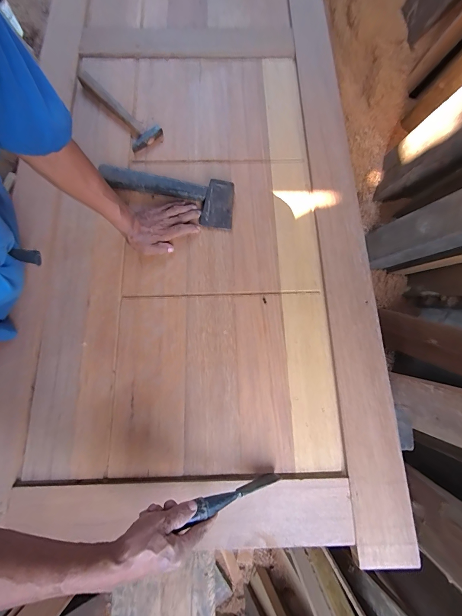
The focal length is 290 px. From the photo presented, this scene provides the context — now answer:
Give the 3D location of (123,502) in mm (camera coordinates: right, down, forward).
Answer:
(-192, 346, 521)

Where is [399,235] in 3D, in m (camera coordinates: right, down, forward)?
(0.441, -0.189, 0.769)

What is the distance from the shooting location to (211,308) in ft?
2.080

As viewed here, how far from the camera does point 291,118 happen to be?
30.88 inches

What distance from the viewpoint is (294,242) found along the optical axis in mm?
686

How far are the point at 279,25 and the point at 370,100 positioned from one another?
0.338 m

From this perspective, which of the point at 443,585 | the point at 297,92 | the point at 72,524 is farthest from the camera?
the point at 297,92

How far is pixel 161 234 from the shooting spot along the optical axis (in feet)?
2.142

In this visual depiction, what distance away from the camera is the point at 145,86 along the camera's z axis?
2.599 feet

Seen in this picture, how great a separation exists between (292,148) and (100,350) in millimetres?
679

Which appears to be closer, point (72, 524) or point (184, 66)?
point (72, 524)

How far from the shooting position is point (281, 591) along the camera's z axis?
2.990 feet

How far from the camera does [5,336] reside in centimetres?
56.8

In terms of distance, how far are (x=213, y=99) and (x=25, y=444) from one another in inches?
36.24

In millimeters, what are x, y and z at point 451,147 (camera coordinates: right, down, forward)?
(491, -358, 653)

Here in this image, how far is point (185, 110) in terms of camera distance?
77.8 centimetres

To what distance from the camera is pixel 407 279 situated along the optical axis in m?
0.833

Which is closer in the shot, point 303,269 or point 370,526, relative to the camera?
point 370,526

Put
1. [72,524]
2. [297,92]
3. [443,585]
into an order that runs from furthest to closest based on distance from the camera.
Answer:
1. [297,92]
2. [443,585]
3. [72,524]

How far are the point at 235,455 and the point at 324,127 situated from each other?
0.802 meters

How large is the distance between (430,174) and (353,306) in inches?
17.68

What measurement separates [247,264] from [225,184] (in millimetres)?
189

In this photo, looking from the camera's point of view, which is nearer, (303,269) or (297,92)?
(303,269)
